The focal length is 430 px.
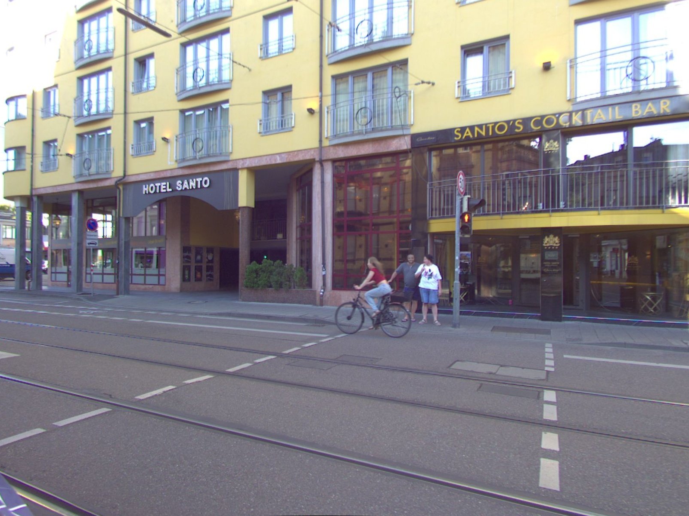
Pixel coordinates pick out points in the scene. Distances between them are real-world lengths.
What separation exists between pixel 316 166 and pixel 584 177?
789 cm

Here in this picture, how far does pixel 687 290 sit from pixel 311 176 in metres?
12.3

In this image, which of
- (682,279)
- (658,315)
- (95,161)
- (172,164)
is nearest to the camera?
(658,315)

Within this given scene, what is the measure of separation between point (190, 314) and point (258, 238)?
10.6 metres

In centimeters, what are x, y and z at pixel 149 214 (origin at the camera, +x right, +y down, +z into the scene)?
(-1036, -225, 2232)

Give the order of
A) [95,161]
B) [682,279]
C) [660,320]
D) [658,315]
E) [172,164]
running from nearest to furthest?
1. [660,320]
2. [658,315]
3. [682,279]
4. [172,164]
5. [95,161]

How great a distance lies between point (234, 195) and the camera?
633 inches

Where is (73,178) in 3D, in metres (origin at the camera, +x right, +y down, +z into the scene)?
(-13.27, -3.78, 20.35)

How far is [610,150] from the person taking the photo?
11.3m

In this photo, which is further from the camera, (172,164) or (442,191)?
(172,164)

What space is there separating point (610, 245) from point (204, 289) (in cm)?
2078

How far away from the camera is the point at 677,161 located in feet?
35.3

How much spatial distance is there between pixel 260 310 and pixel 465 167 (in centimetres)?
763

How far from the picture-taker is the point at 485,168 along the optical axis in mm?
12532

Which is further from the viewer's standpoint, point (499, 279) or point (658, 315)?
point (499, 279)

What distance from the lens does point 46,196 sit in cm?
2211

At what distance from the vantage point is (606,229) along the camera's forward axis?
12.6 m

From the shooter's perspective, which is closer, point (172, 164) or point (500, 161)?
point (500, 161)

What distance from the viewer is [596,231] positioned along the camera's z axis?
504 inches

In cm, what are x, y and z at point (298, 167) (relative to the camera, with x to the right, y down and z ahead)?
(-177, -337, 1633)

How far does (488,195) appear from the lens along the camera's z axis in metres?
12.4

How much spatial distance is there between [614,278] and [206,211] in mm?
19304

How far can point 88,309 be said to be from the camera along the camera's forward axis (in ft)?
48.1
